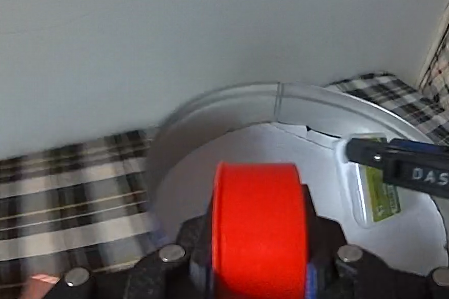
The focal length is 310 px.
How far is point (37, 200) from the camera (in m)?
0.21
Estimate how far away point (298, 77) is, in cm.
44.5
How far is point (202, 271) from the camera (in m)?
0.07
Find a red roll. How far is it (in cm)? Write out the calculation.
Pixel: (259, 236)
Opposite edges: (211, 238), (308, 238)
Apparent span = 308 − 211 = 97 px
Actual span ≈ 2.6 cm
Depth = focal length × actual span / apparent span = 310 × 2.6 / 97 = 8.3 cm
